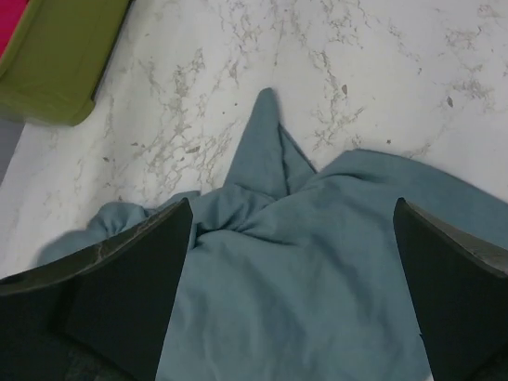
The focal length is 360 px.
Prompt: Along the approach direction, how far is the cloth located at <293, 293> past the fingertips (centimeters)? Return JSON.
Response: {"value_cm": 6.9}

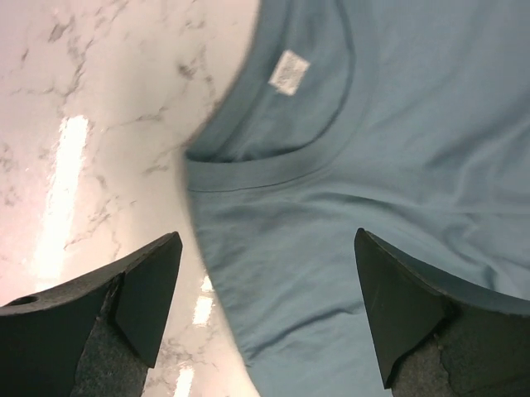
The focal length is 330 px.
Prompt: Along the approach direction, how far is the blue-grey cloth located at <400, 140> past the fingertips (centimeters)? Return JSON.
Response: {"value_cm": 14.6}

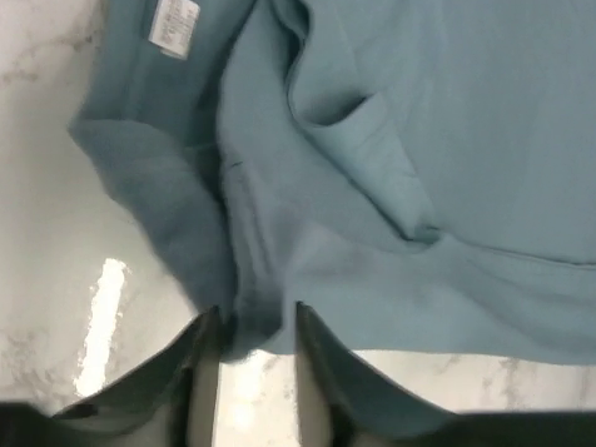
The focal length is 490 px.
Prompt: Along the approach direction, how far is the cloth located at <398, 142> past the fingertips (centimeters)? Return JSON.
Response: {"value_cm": 16.3}

